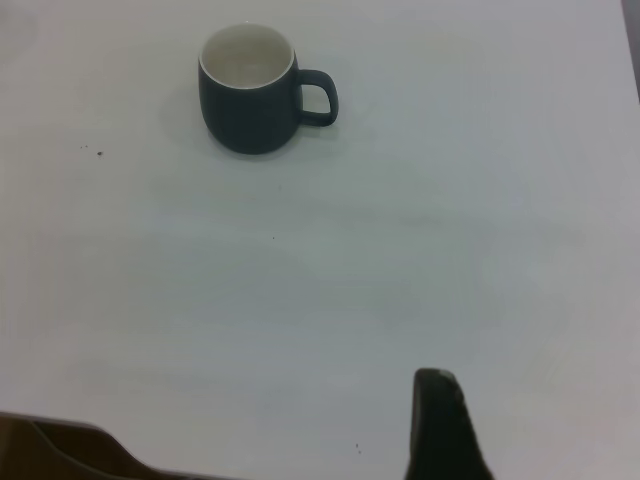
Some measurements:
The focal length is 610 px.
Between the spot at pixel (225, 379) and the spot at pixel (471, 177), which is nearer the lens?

spot at pixel (225, 379)

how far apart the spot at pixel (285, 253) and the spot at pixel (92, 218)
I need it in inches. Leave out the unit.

6.8

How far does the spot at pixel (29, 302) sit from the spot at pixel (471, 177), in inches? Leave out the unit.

15.5

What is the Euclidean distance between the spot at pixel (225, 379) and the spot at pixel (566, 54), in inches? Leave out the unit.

18.6

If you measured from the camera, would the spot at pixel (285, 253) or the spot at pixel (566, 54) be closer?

spot at pixel (285, 253)

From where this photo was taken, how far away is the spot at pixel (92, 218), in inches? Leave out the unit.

21.1

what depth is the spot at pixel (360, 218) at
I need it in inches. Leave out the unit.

21.1

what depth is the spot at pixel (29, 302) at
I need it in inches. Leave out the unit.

19.6

